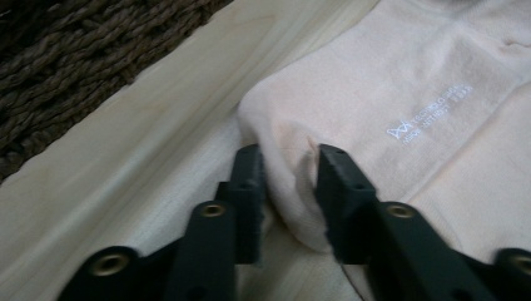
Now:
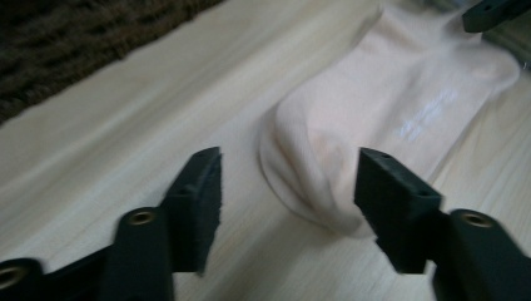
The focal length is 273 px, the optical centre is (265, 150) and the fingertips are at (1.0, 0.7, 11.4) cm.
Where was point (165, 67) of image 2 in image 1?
[181, 85]
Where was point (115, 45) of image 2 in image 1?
[120, 69]
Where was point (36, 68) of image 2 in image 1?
[28, 113]
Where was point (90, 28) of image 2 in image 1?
[89, 55]
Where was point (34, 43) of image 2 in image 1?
[18, 84]
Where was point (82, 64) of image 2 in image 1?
[82, 98]
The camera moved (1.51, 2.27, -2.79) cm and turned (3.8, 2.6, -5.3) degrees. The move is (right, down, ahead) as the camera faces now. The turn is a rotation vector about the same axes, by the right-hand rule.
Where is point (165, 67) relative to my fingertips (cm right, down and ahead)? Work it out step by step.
Match in image 1: (181, 85)
Lens distortion: small
Corrected for the turn = (181, 85) rotated by (-3.8, -2.6, 5.3) degrees = (174, 95)
Shift in y = 95 - 67 = 28 px
Pixels from centre = 95 - 150 = -55 px
Depth = (focal length * move down - pixels from centre * move ahead) / shift = (273 * 2.27 - (-55) * (-2.79)) / 28 = (619.71 - 153.45) / 28 = 466.26 / 28 = 16.7 cm
Right of the camera = (x - centre x) * depth / focal length = (165 - 265) * 16.7 / 273 = -6.1 cm
Down from the camera = (y - centre y) * depth / focal length = (67 - 150) * 16.7 / 273 = -5.1 cm
From the fingertips = (right, down, depth) - fingertips = (-6.1, -5.1, 16.7) - (1.0, 0.7, 11.4) = (-7.1, -5.8, 5.3) cm
Between the fingers? no
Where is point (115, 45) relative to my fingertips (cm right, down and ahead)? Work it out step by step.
Match in image 1: (120, 69)
Lens distortion: small
Corrected for the turn = (120, 69) rotated by (-3.8, -2.6, 5.3) degrees = (114, 73)
Shift in y = 73 - 45 = 28 px
Pixels from centre = 73 - 150 = -77 px
Depth = (focal length * move down - pixels from centre * move ahead) / shift = (273 * 2.27 - (-77) * (-2.79)) / 28 = (619.71 - 214.83) / 28 = 404.88 / 28 = 14.5 cm
Right of the camera = (x - centre x) * depth / focal length = (115 - 265) * 14.5 / 273 = -8.0 cm
Down from the camera = (y - centre y) * depth / focal length = (45 - 150) * 14.5 / 273 = -5.6 cm
From the fingertips = (right, down, depth) - fingertips = (-8.0, -5.6, 14.5) - (1.0, 0.7, 11.4) = (-9.0, -6.3, 3.1) cm
Between the fingers? no
